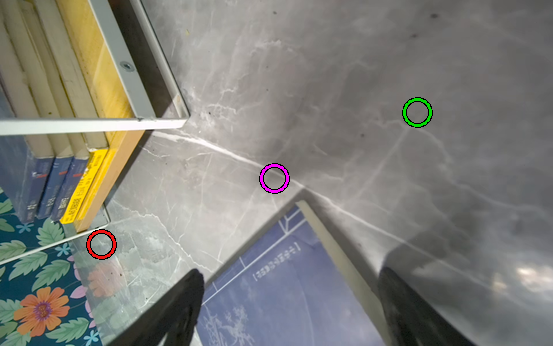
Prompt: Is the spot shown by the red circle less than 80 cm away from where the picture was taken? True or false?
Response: True.

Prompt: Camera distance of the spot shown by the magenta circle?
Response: Around 12.1 cm.

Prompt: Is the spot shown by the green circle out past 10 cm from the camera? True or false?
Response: False.

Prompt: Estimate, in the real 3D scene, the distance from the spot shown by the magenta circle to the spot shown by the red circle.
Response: Around 41.1 cm.

